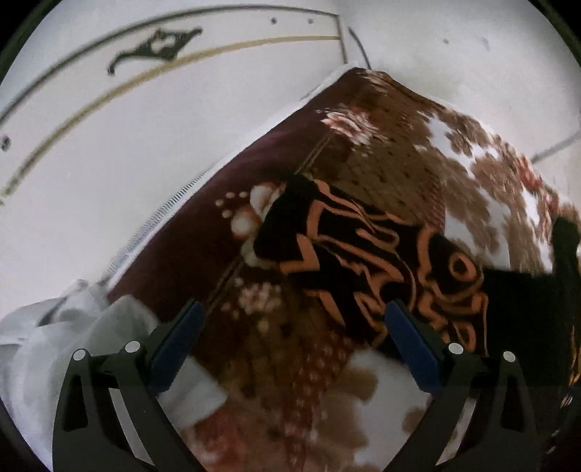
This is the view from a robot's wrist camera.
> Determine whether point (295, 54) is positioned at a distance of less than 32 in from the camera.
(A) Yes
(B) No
(A) Yes
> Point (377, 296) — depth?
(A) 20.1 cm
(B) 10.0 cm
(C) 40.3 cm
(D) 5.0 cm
(A) 20.1 cm
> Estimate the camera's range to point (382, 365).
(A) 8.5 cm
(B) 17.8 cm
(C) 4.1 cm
(B) 17.8 cm
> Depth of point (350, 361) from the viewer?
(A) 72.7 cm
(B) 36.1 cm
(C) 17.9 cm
(C) 17.9 cm
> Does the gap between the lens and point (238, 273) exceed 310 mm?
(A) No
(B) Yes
(A) No
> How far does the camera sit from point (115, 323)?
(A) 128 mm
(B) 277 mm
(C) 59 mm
(A) 128 mm
